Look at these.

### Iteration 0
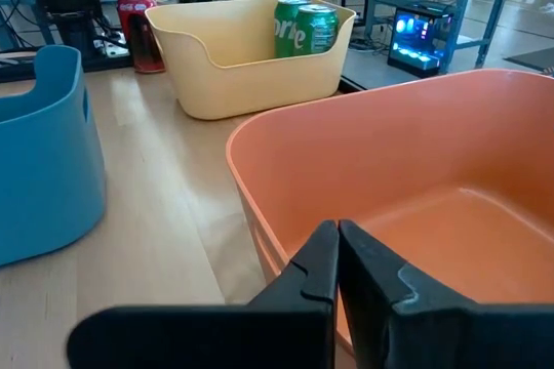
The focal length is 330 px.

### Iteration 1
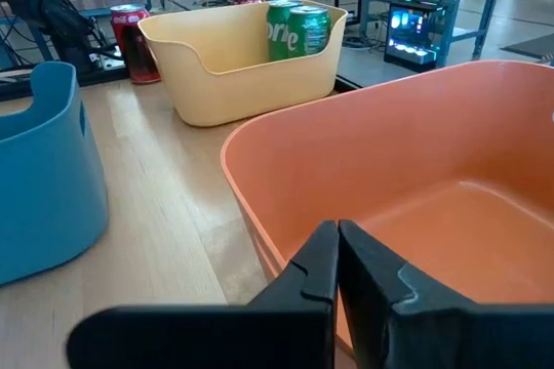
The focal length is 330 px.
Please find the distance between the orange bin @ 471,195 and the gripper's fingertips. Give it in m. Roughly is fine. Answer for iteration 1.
0.26 metres
